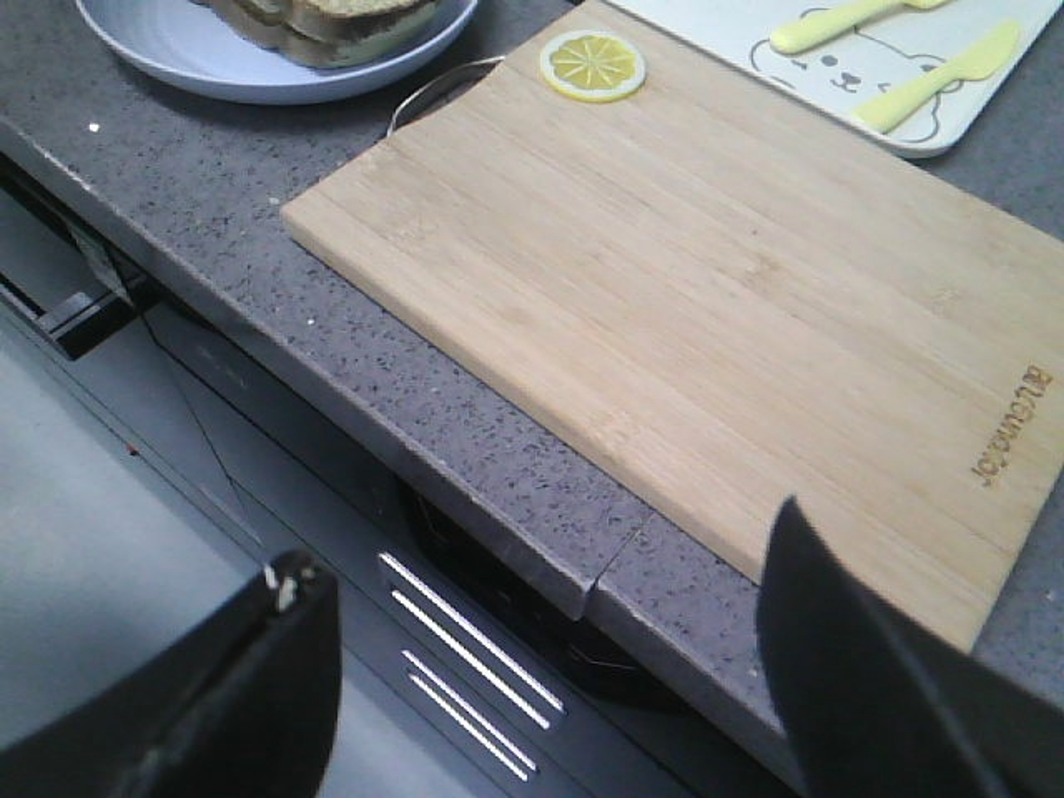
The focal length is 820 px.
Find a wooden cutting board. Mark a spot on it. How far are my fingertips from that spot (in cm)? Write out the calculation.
Where the fingertips would meet: at (548, 604), depth ≈ 11.7 cm
Wooden cutting board: at (743, 306), depth ≈ 36.0 cm
Forward = object depth − fingertip depth = 36.0 − 11.7 = 24.3 cm
Right of the fingertips ≈ 9.2 cm
Down from the fingertips ≈ -6.4 cm
Total distance = √(forward² + right² + down²) = √(24.3² + 9.2² + (-6.4)²) = 26.8 cm
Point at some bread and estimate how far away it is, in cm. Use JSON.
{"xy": [323, 34], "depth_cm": 41.9}
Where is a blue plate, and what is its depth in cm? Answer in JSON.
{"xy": [175, 40], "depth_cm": 45.9}
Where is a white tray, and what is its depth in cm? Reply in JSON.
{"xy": [888, 50], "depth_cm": 49.4}
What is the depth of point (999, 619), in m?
0.306
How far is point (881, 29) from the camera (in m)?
0.505
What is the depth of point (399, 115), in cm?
43.4
